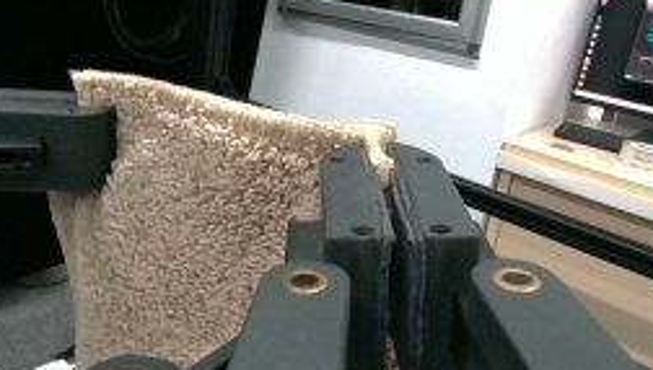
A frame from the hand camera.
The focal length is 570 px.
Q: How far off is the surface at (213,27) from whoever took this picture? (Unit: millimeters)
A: Roughly 1382 millimeters
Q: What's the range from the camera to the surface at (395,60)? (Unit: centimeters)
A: Roughly 141.6 centimeters
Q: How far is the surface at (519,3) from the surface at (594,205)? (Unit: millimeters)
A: Roughly 462 millimeters
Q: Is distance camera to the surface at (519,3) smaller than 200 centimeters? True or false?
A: True
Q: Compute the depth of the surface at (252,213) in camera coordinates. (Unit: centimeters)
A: Roughly 15.6 centimeters
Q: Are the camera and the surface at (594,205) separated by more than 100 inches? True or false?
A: False
